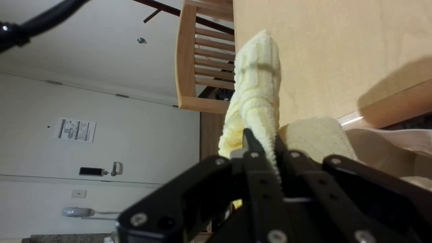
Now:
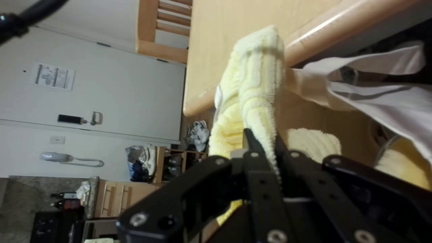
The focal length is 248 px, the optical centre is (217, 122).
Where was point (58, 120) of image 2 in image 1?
[80, 173]
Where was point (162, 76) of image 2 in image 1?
[179, 122]
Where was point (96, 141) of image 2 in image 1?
[116, 192]
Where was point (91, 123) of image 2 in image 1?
[112, 173]
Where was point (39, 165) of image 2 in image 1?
[61, 221]
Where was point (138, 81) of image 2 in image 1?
[155, 128]
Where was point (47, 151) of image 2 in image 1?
[68, 206]
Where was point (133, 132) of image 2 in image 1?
[153, 180]
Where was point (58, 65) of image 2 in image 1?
[79, 118]
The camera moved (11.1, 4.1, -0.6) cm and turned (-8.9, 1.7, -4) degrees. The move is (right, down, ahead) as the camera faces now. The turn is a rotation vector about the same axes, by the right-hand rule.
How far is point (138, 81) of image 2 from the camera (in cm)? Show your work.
In image 1: (155, 128)
Lens distortion: small
Corrected for the turn = (155, 128) rotated by (8.9, -1.7, 4) degrees = (148, 85)
Shift in x = 148 − 138 = 10 px
Pixels from centre = 148 − 217 = -69 px
Depth = (focal length × move right − pixels from centre × move ahead) / shift = (248 × 11.1 − (-69) × (-0.6)) / 10 = (2752.8 − 41.4) / 10 = 2711.4 / 10 = 271.1 cm
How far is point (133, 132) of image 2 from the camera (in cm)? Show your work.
In image 1: (153, 180)
Lens distortion: small
Corrected for the turn = (153, 180) rotated by (8.9, -1.7, 4) degrees = (144, 136)
Shift in x = 144 − 133 = 11 px
Pixels from centre = 144 − 217 = -73 px
Depth = (focal length × move right − pixels from centre × move ahead) / shift = (248 × 11.1 − (-73) × (-0.6)) / 11 = (2752.8 − 43.8) / 11 = 2709 / 11 = 246.3 cm
